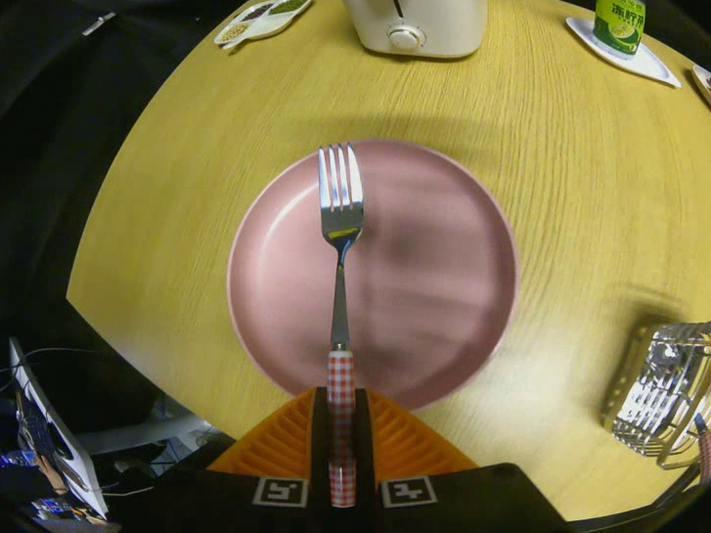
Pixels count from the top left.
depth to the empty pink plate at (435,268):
21.2 cm
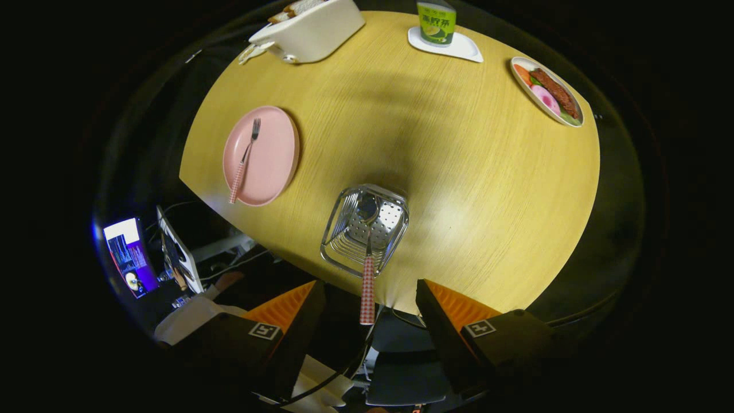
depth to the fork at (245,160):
30.4 cm
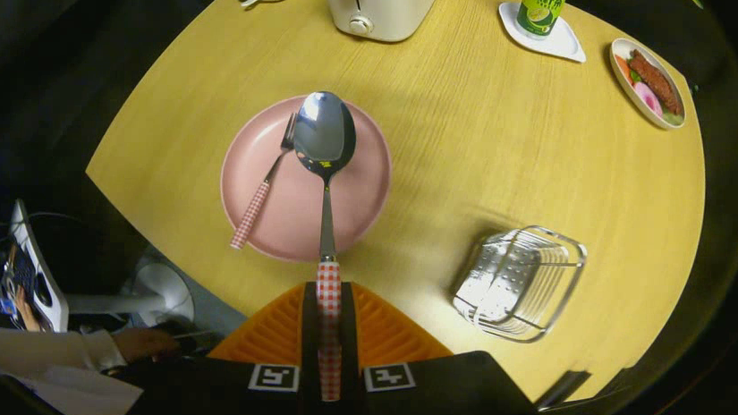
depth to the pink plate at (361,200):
30.8 cm
